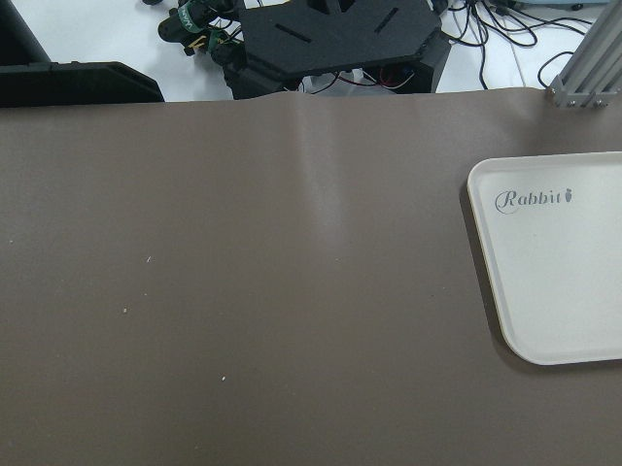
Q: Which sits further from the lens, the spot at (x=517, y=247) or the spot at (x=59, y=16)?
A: The spot at (x=59, y=16).
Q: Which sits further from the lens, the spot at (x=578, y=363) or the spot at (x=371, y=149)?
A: The spot at (x=371, y=149).
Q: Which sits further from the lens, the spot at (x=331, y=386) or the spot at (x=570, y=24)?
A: The spot at (x=570, y=24).
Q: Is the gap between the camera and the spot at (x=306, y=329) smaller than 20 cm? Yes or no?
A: No.
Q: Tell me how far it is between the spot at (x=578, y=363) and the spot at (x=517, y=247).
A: About 12.3 cm.
